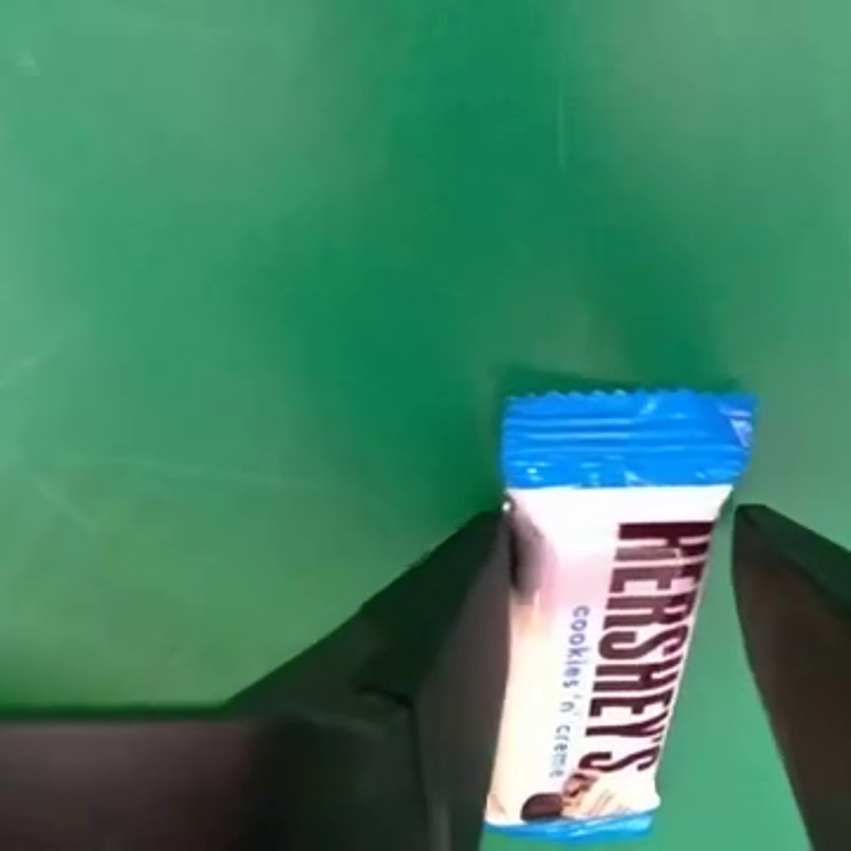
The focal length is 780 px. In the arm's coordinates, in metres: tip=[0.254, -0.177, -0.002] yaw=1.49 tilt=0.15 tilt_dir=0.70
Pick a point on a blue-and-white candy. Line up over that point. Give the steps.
Blue-and-white candy: pixel (620, 620)
Spot straight below the gripper: (615, 558)
Offset right in the picture: about -0.001 m
Offset up in the picture: about -0.005 m
Picture right, in the arm's axes = (cos(yaw), sin(yaw)) = (cos(1.49), sin(1.49)) = (0.081, 0.997)
Picture up, in the arm's axes = (-sin(yaw), cos(yaw)) = (-0.997, 0.081)
Move = offset right * picture right + offset up * picture up = -0.001 * (0.081, 0.997) + (-0.005) * (-0.997, 0.081) = (0.005, -0.001) m
Target = tip + move = (0.254, -0.177) + (0.005, -0.001) = (0.259, -0.178) m
Length of the move = sqrt(0.005^2 + (-0.001)^2) = 0.005 m
Lined up before moving (within 0.02 m)? 0.005 < 0.02, so yes
